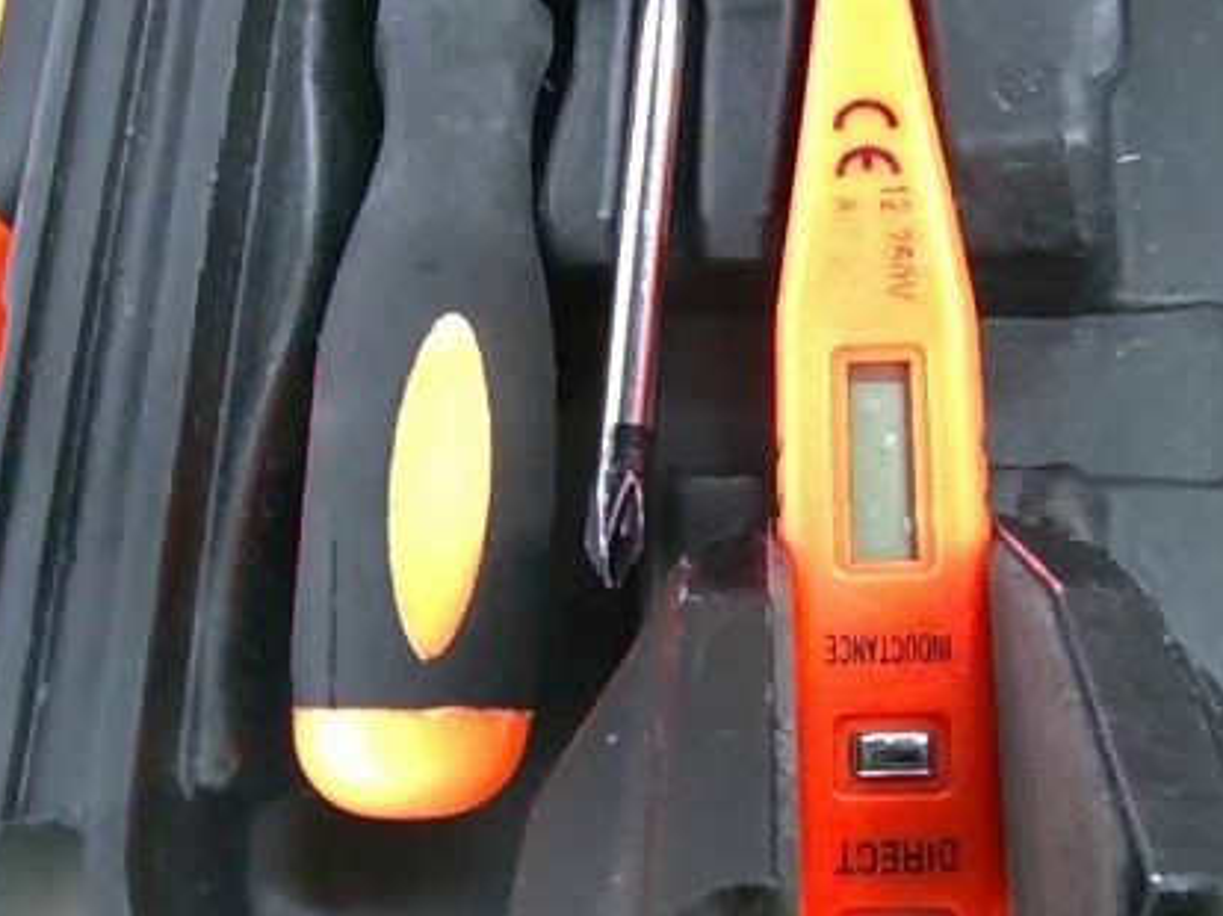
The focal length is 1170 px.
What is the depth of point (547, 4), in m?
0.121
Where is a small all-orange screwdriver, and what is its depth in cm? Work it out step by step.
Location: (881, 465)
Opposite edges: (779, 428), (983, 420)
Size in pixels = √((983 - 779)² + (428 - 420)²) = 204 px
Real size ≈ 1.6 cm
Distance from the camera = focal length · real size / size in pixels = 1170 · 1.6 / 204 = 9.2 cm
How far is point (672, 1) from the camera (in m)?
0.116
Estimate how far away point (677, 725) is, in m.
0.070
